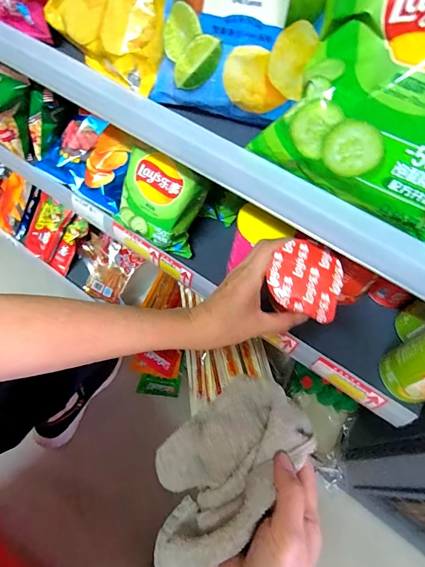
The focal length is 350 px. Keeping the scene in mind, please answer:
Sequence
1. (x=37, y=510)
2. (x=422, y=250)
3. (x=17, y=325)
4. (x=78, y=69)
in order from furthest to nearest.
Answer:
(x=37, y=510) → (x=78, y=69) → (x=17, y=325) → (x=422, y=250)

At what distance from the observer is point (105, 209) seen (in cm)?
50.7

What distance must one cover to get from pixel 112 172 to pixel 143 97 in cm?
22.1

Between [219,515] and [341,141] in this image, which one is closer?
[341,141]

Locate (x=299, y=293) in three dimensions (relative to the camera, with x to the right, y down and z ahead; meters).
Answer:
(0.082, 0.009, 0.330)

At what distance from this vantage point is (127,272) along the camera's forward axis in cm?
73.2

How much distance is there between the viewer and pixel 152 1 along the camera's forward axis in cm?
27.8

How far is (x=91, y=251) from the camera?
30.34 inches

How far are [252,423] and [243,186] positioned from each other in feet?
0.69

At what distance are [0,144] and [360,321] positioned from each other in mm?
607

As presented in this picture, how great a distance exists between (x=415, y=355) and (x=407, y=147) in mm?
253

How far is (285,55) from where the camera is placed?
25.4cm

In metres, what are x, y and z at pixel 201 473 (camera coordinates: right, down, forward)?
(-0.009, 0.164, 0.311)

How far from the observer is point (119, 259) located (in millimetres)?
736

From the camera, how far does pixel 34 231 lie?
784mm

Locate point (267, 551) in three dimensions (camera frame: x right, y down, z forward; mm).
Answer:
(36, 175, 239)

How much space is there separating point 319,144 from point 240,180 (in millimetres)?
77

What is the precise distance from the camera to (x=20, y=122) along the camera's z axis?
52.2 centimetres

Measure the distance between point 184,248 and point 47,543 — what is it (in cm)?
62.6

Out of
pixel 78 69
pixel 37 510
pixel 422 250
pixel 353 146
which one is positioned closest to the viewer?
pixel 353 146

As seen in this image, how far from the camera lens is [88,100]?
1.092ft

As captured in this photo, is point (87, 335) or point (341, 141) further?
point (87, 335)

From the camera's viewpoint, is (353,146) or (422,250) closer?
(353,146)
